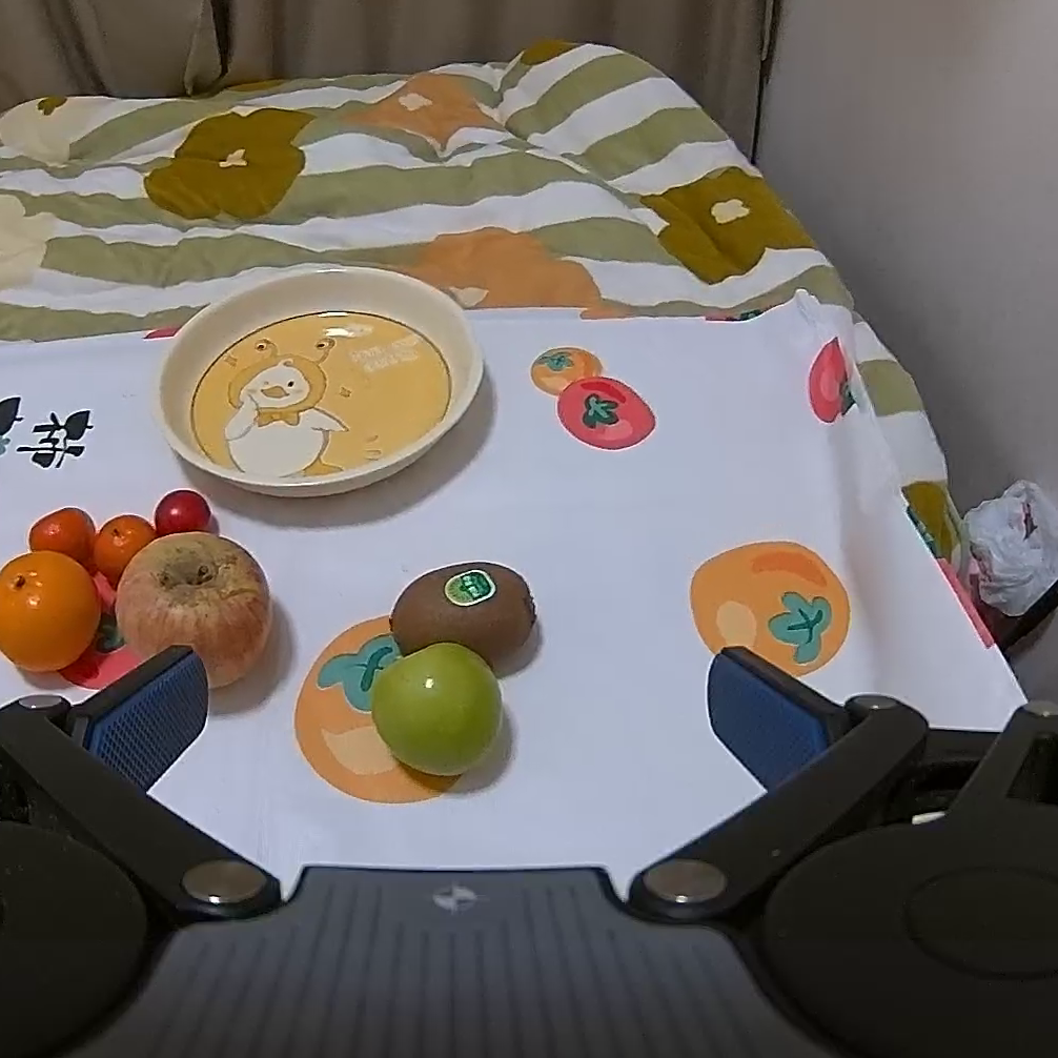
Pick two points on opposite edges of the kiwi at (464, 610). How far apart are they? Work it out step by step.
True size: about 6.4 cm
Endpoints: (395, 602), (535, 619)
Size in pixels = sqrt((535 - 395)^2 + (619 - 602)^2) = 141 px
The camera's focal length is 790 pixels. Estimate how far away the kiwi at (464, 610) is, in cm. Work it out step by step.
Depth = focal length * true size / size in pixels = 790 * 6.4 / 141 = 35.9 cm
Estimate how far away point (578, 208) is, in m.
0.916
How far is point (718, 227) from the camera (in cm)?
92.3
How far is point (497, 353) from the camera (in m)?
0.515
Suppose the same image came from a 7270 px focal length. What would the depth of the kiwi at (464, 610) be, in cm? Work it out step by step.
Depth = focal length * true size / size in pixels = 7270 * 6.4 / 141 = 330.0 cm
